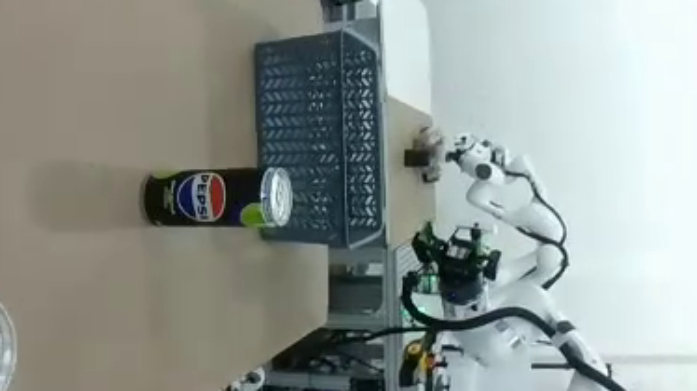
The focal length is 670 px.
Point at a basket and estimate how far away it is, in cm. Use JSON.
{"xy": [317, 80], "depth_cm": 86.9}
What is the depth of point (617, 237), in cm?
375.7
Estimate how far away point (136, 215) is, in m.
0.651
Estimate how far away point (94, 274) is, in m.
0.586
